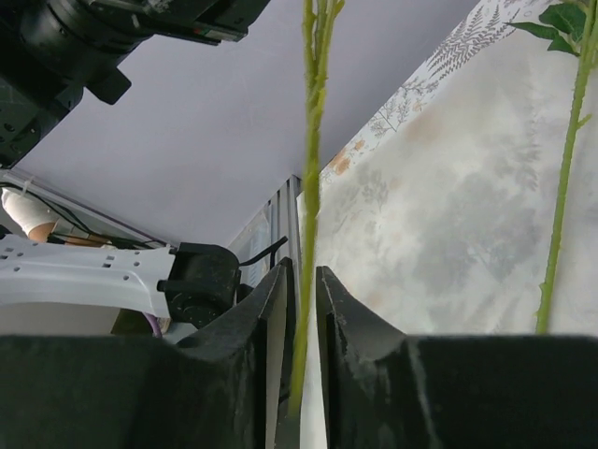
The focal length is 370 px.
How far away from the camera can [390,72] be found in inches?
22.31

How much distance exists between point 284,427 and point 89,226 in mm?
559

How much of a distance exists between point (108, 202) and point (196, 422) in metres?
0.760

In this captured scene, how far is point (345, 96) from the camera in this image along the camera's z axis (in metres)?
0.592

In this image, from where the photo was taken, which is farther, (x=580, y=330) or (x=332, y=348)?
(x=580, y=330)

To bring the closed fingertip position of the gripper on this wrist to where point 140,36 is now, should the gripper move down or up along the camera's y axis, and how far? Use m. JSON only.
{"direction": "up", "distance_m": 0.130}

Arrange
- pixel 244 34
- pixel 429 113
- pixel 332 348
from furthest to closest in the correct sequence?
1. pixel 429 113
2. pixel 244 34
3. pixel 332 348

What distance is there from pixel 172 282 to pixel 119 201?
41.6 cm

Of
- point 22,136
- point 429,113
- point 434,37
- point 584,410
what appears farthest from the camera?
point 434,37

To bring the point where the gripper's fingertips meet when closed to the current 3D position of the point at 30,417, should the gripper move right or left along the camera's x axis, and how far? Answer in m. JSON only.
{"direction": "left", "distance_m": 0.020}

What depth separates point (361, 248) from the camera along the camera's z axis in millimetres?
403

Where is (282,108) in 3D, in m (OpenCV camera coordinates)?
(-0.033, -0.197, 0.603)

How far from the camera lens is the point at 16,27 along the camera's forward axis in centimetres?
21.6

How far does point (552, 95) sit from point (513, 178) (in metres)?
0.077

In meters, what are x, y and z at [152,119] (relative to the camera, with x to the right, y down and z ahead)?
(-0.249, -0.181, 0.604)

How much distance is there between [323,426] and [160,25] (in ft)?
1.050

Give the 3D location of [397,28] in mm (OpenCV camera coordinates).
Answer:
(138, -291, 529)

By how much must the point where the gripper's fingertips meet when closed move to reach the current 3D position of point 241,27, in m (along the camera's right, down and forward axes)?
(-0.029, -0.122, 0.036)

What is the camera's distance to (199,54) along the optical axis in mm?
545

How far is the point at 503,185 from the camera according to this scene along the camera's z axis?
290mm

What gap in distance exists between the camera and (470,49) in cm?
41.6

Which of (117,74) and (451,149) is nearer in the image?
(117,74)

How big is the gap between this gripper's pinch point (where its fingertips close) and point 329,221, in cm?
34.3

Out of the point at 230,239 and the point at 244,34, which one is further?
the point at 230,239

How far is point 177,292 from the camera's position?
1.195ft

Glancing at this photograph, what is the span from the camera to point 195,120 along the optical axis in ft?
1.999

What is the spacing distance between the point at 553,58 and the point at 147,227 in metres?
0.706
